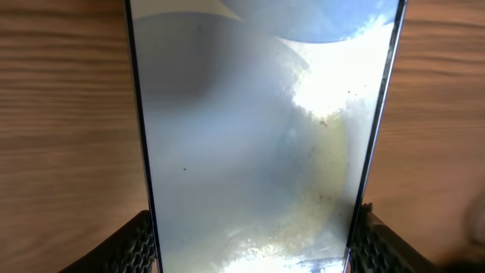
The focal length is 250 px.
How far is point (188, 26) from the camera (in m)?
0.07
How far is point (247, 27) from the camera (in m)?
0.07
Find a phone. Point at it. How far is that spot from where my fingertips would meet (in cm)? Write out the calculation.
Where the fingertips would meet: pixel (240, 224), depth ≈ 9.5 cm
Phone: pixel (261, 72), depth ≈ 7.4 cm
Forward = object depth − fingertip depth = 7.4 − 9.5 = -2.1 cm
Right of the fingertips ≈ 0.6 cm
Down from the fingertips ≈ -5.3 cm
Total distance = √(forward² + right² + down²) = √((-2.1)² + 0.6² + (-5.3)²) = 5.7 cm
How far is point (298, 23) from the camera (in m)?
0.07
